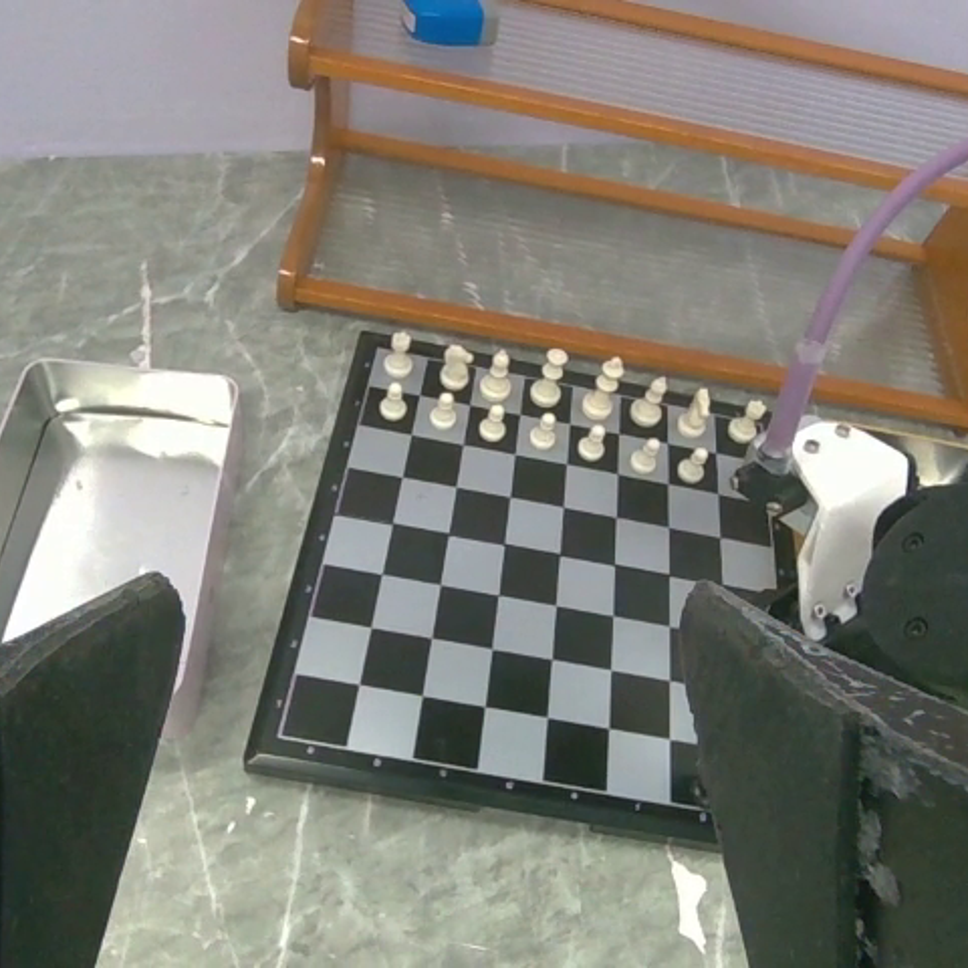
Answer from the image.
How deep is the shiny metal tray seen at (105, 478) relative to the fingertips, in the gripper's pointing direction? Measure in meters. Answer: about 0.235 m
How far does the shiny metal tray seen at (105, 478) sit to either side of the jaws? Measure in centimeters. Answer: left by 20.0 cm
